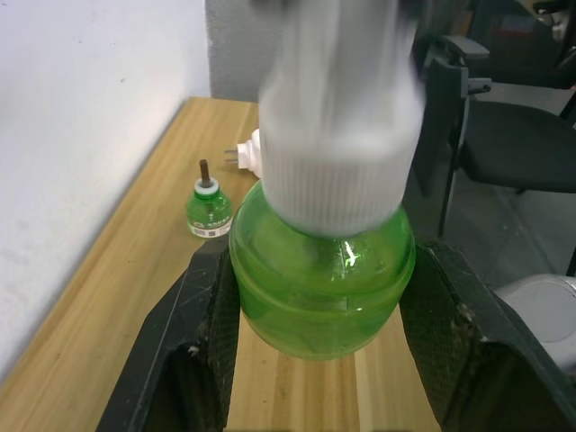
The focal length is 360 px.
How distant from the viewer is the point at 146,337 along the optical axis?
61 mm

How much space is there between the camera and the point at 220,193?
0.337 m

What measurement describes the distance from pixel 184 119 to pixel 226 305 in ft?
1.645

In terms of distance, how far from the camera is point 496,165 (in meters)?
0.894

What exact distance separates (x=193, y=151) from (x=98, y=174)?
0.145 metres

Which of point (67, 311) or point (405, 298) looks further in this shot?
point (67, 311)

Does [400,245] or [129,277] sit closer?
[400,245]

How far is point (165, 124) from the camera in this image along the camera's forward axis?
0.495 m

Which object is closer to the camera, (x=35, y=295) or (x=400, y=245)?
(x=400, y=245)

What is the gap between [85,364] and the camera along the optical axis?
0.810ft

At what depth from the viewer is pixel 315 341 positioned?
0.076m

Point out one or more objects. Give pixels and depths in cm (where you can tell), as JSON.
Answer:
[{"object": "white mosquito repellent heater", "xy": [252, 148], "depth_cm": 41.1}, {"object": "black chair", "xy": [504, 135]}, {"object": "green liquid bottle", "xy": [319, 287], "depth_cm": 6.8}]

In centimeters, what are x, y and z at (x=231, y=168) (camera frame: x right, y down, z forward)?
(-6.6, -5.8, 43.7)

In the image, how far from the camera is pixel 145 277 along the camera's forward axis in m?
0.306

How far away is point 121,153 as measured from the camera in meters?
0.378

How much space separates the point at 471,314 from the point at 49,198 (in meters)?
0.299

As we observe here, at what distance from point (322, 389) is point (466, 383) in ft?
0.666

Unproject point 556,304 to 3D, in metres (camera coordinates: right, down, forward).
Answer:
(0.237, 0.077, 0.306)
